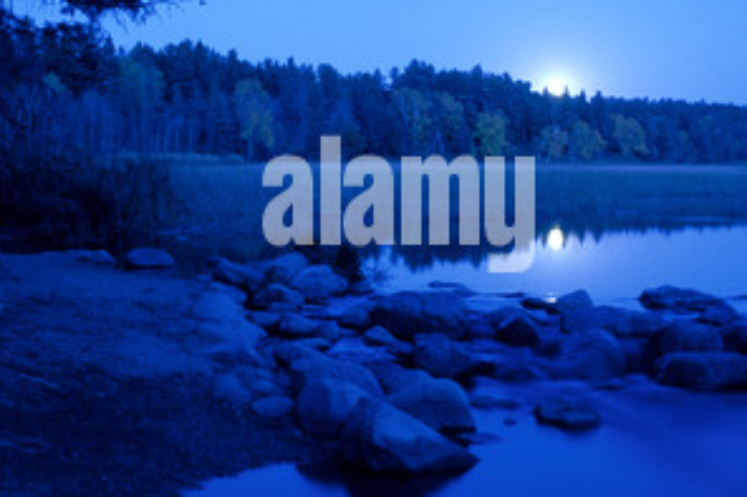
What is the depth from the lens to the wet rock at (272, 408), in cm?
689.8
